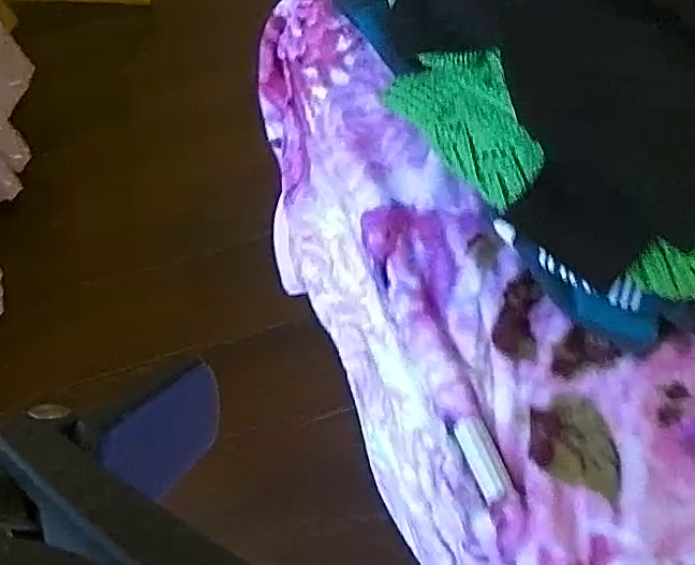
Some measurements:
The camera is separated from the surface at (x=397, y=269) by 487 mm.
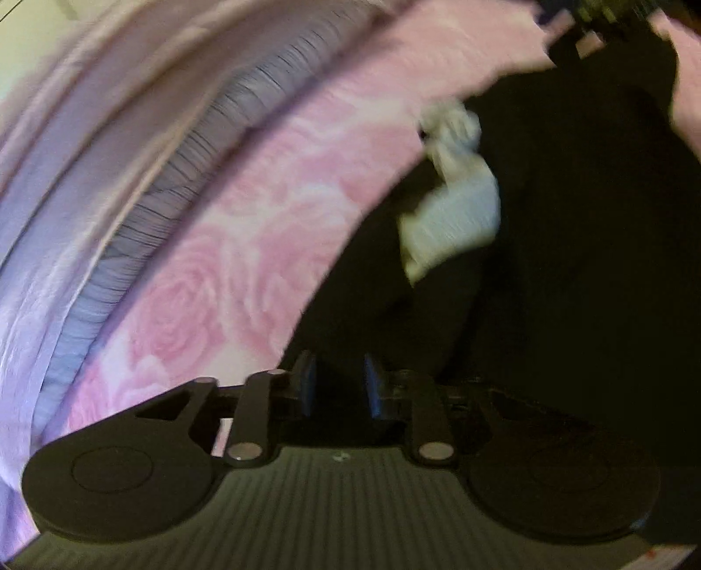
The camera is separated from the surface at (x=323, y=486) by 53 mm.
